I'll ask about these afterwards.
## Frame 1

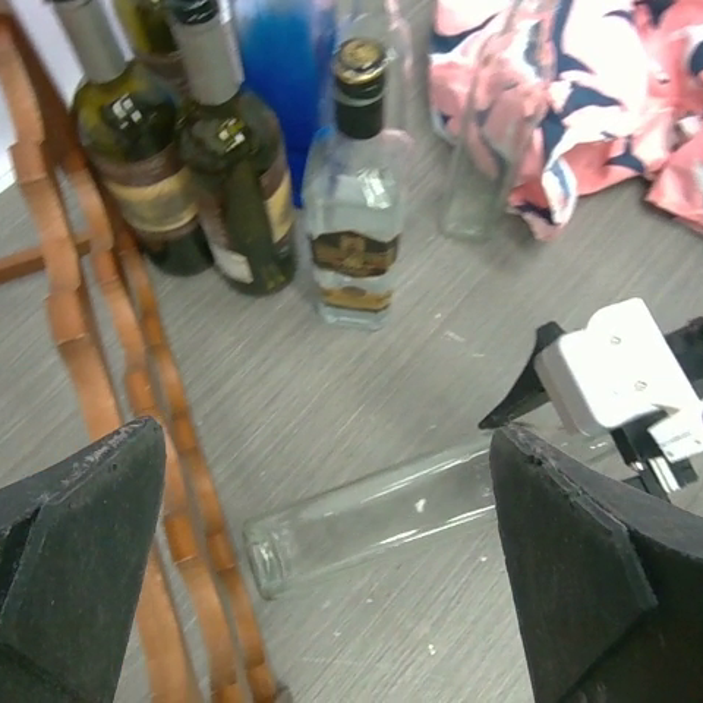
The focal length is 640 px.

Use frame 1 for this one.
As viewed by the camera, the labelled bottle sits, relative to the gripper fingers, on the left.
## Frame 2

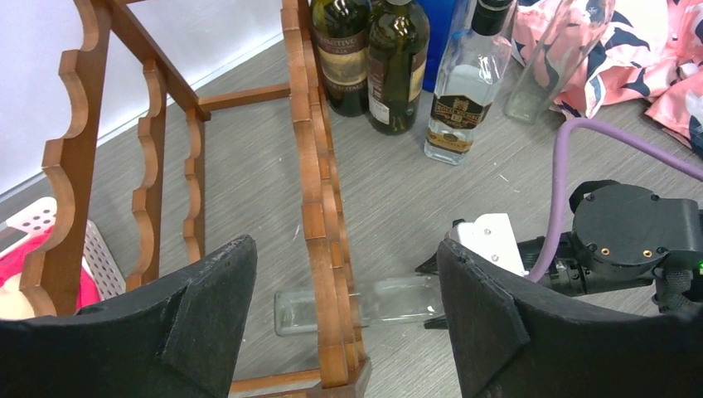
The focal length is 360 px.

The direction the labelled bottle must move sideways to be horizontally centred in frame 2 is left.
